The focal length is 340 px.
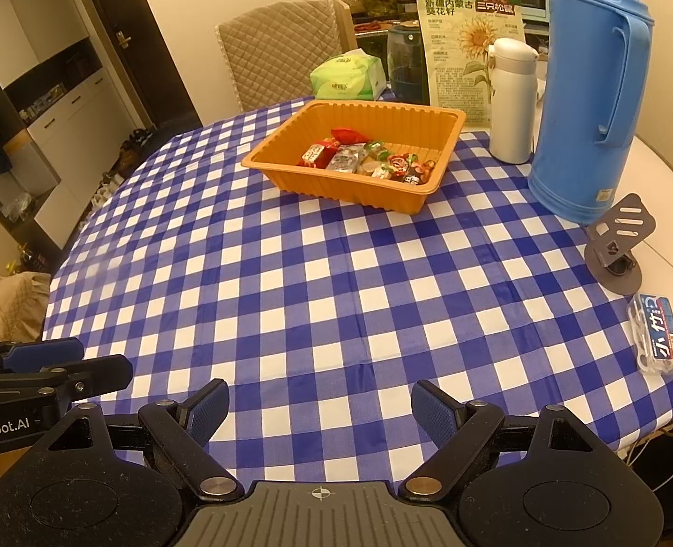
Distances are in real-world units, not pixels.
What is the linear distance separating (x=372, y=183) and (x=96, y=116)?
115.45 inches

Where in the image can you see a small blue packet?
(658, 333)

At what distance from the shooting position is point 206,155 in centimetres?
64.2

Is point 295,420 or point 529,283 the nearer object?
point 295,420

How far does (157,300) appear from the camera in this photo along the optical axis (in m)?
0.421

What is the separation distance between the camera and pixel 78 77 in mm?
1982

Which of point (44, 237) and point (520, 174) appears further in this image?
point (44, 237)

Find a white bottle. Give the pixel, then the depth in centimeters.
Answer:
(512, 99), 38.8 centimeters

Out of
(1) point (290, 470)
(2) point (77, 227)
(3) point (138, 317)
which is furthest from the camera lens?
(2) point (77, 227)

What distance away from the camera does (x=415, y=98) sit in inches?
23.20

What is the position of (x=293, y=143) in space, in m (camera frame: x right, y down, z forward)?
(-0.066, -0.209, 0.532)

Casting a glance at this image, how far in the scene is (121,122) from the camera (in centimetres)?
252.6

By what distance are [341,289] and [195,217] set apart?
283 millimetres

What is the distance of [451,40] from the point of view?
453mm

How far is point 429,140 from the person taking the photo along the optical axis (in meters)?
0.504

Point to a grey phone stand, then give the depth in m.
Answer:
(616,243), 0.286 m

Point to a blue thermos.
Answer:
(593,99)

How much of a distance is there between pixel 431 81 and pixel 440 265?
33.3 centimetres

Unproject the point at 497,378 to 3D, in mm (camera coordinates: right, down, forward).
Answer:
(146, 92, 282)

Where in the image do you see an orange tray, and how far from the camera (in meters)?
[330, 177], 0.425 meters

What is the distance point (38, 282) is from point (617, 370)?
6.696 ft

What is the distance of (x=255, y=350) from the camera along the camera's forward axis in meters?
0.347
